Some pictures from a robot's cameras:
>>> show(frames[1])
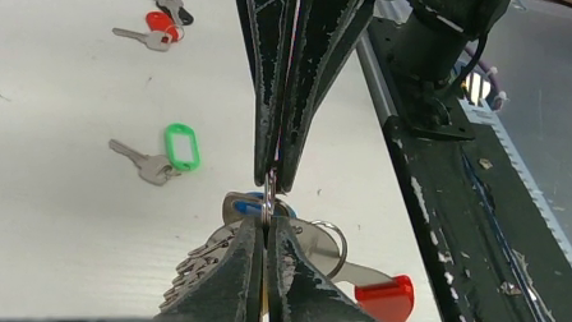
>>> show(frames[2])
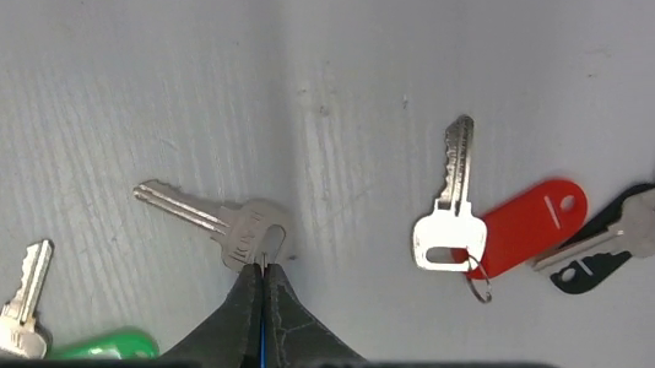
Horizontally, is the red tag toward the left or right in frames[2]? Right.
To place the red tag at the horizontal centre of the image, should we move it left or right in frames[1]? Right.
